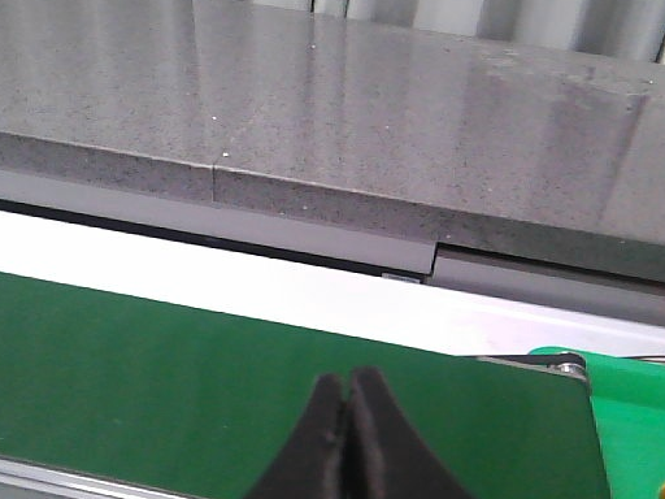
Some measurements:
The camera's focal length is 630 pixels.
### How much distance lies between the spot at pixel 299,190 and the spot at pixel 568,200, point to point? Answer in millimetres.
253 mm.

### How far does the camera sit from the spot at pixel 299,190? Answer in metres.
0.586 m.

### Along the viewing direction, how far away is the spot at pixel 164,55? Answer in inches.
32.6 in.

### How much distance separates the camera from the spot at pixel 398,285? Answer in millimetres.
616 mm.

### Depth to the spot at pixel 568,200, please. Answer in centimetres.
59.5 cm.

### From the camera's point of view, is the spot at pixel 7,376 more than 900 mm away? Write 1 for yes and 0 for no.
0

